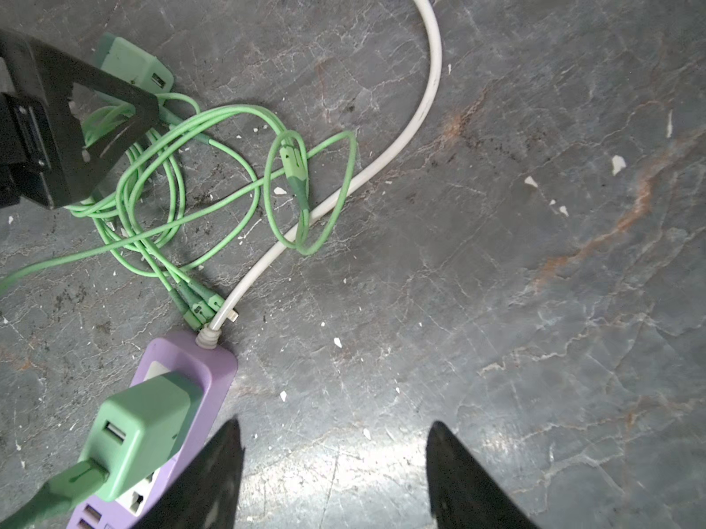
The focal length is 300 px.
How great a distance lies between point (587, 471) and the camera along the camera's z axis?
0.177m

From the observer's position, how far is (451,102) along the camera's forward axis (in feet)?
0.644

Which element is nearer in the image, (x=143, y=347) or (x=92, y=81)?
(x=92, y=81)

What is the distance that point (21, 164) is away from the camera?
0.425 ft

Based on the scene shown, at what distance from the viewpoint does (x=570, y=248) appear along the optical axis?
184 millimetres

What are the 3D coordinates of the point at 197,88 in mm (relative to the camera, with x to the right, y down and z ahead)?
(-118, -124, 216)

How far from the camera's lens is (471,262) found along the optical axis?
0.190 meters

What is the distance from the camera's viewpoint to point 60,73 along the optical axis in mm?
124

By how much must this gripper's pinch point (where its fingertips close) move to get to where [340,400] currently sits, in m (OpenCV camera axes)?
(-0.002, 0.033, 0.100)

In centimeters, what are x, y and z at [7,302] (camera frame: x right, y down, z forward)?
(-28.5, 2.9, 22.6)

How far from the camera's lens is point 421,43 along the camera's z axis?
0.200 meters

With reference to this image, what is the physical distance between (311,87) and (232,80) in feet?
0.200

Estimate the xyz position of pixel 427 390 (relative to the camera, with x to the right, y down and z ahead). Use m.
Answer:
(0.046, 0.074, 0.189)

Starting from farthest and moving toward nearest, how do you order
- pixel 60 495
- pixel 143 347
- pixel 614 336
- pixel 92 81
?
pixel 143 347, pixel 614 336, pixel 92 81, pixel 60 495

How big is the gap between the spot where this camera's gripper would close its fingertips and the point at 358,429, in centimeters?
11.0

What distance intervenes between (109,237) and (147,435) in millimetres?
140

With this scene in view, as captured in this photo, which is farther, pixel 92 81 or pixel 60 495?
pixel 92 81

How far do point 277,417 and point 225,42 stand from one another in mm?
256

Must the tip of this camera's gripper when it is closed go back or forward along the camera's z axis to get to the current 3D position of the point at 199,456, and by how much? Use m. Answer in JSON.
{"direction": "back", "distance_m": 0.020}

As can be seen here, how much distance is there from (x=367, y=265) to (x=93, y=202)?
19.6 cm

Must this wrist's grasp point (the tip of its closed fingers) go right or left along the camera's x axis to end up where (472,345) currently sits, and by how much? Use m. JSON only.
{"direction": "right", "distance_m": 0.079}

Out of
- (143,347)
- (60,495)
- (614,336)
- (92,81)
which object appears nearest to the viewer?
(60,495)

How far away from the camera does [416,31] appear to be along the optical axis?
20.1 centimetres

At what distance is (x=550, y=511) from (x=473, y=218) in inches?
6.50

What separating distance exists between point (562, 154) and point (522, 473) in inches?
7.04

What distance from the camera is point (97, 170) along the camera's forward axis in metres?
0.153
